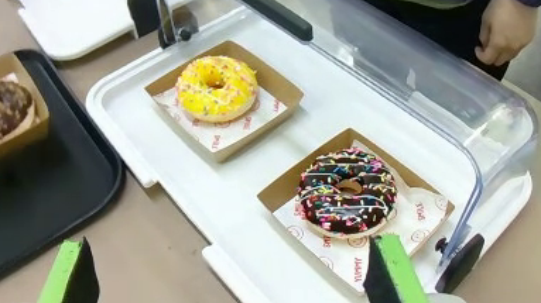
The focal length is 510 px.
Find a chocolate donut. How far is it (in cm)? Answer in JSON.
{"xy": [345, 190], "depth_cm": 46.5}
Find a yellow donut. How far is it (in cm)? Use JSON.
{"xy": [216, 85], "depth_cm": 59.9}
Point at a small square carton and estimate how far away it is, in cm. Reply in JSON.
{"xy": [270, 81], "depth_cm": 60.5}
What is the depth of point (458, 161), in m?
0.515
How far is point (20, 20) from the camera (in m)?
0.785
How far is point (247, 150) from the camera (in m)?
0.555
